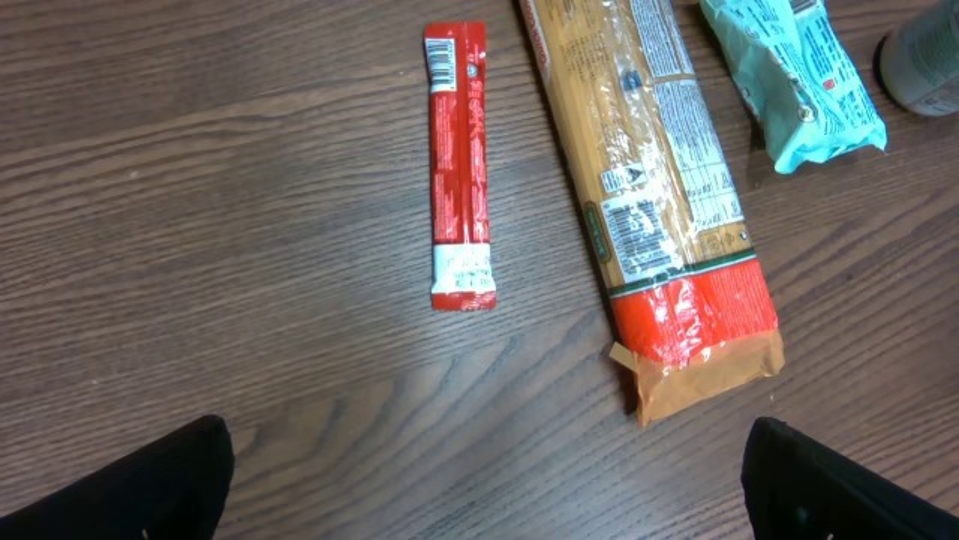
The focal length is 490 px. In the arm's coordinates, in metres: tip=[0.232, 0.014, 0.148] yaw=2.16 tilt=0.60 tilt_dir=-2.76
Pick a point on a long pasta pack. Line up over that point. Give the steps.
Long pasta pack: pixel (697, 323)
Where the gripper would land: (434, 375)
Error right in the image ≈ 0.131 m
Error up in the image ≈ 0.028 m
Image right, in the arm's axes = (cos(yaw), sin(yaw)) = (cos(2.16), sin(2.16)) = (-0.556, 0.831)
Image up, in the arm's axes = (-sin(yaw), cos(yaw)) = (-0.831, -0.556)
Move = error right · image right + error up · image up = 0.131 · (-0.556, 0.831) + 0.028 · (-0.831, -0.556) = (-0.096, 0.093) m
Target = tip + move = (0.232, 0.014) + (-0.096, 0.093) = (0.136, 0.107) m
Distance to move = √((-0.096)² + 0.093²) = 0.134 m
Lined up already (within 0.02 m)? 0.134 ≥ 0.02, so no
